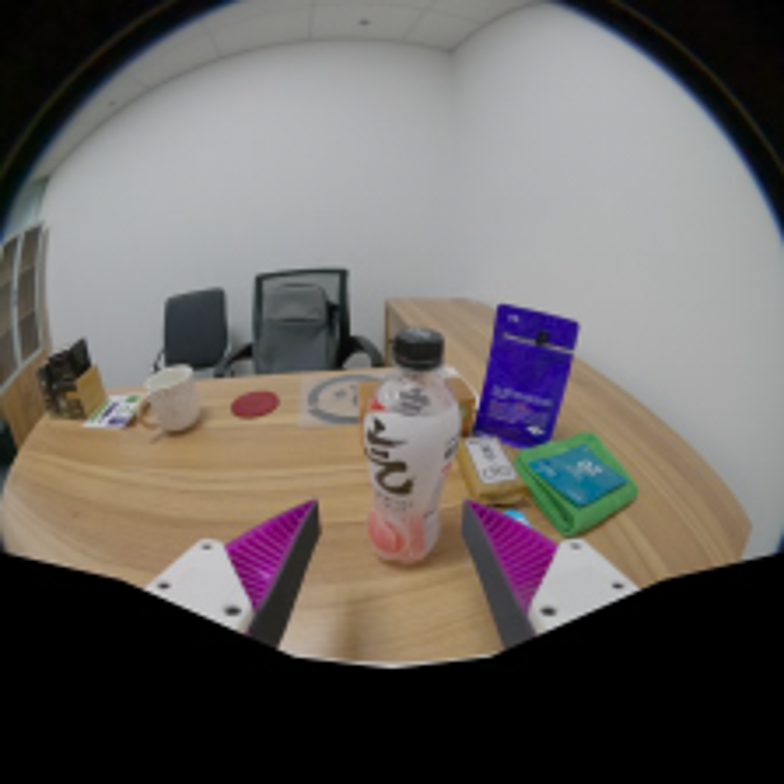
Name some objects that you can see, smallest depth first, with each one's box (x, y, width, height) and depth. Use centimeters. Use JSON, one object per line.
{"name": "plastic drink bottle", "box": [364, 329, 98, 235], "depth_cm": 18.1}
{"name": "green cloth", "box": [514, 434, 123, 102], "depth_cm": 27.1}
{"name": "teal packet", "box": [528, 444, 98, 64], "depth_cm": 30.7}
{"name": "white mug", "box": [136, 364, 64, 70], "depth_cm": 37.2}
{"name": "brown cardboard box", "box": [357, 378, 119, 60], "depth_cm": 39.9}
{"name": "purple pouch", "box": [472, 304, 106, 144], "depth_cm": 40.0}
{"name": "red round coaster", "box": [231, 392, 49, 28], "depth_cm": 49.9}
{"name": "black office chair", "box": [217, 270, 168, 104], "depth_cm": 110.7}
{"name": "black office chair", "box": [154, 287, 77, 84], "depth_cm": 125.0}

